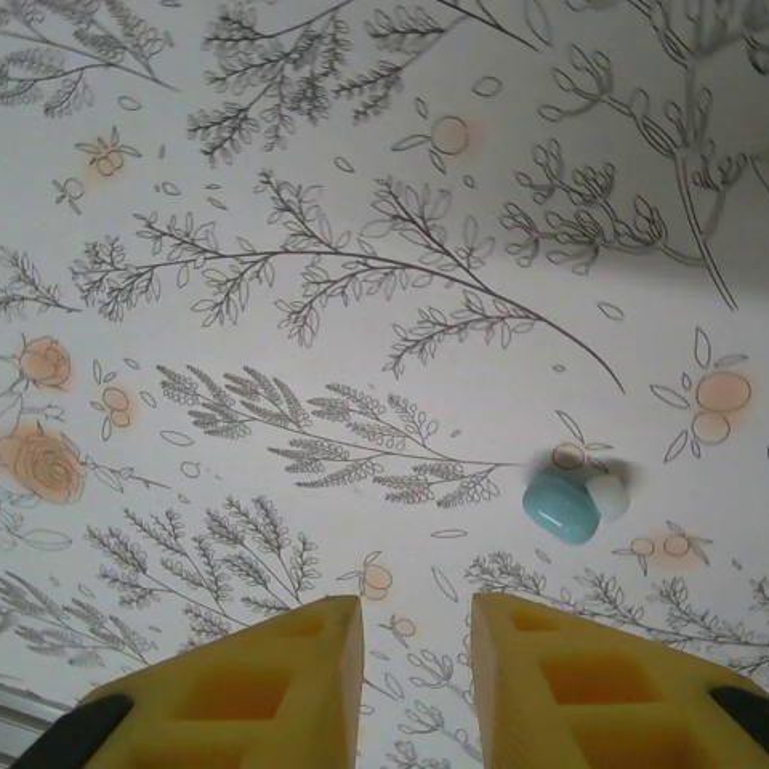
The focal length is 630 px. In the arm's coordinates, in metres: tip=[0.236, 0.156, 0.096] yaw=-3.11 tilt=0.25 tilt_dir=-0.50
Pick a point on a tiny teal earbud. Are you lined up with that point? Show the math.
Tiny teal earbud: at (563, 505)
Going straight down, the gripper lands at: (481, 417)
Error right in the image: about 0.023 m
Error up in the image: about -0.019 m
Image right, in the arm's axes = (cos(yaw), sin(yaw)) = (cos(-3.11), sin(-3.11)) = (-1.000, -0.032)
Image up, in the arm's axes = (-sin(yaw), cos(yaw)) = (0.032, -1.000)
Move = error right * image right + error up * image up = 0.023 * (-1.000, -0.032) + (-0.019) * (0.032, -1.000) = (-0.024, 0.018) m
New position = tip + move = (0.236, 0.156) + (-0.024, 0.018) = (0.212, 0.174) m
Distance to move = sqrt((-0.024)^2 + 0.018^2) = 0.030 m
Lined up (within 0.02 m)? 0.030 >= 0.02, so no
